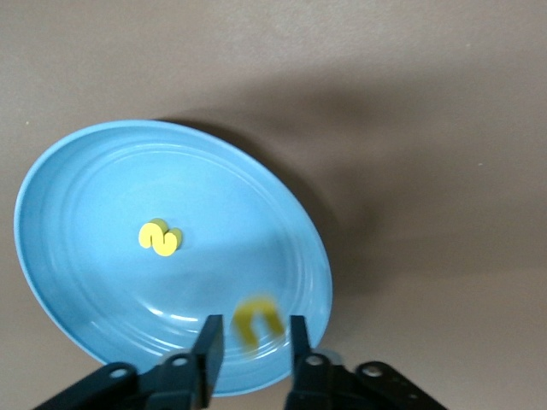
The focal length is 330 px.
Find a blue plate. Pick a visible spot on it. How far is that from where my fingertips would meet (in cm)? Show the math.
Where the fingertips would meet: pixel (255, 333), depth ≈ 16.4 cm
Blue plate: pixel (130, 303), depth ≈ 23.3 cm
Forward = object depth - fingertip depth = 23.3 - 16.4 = 6.9 cm
Right of the fingertips ≈ -9.3 cm
Down from the fingertips ≈ 0.5 cm
Straight-line distance = √(forward² + right² + down²) = √(6.9² + (-9.3)² + 0.5²) = 11.6 cm
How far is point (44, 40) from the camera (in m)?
0.174
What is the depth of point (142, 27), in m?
0.165
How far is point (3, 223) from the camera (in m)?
0.228
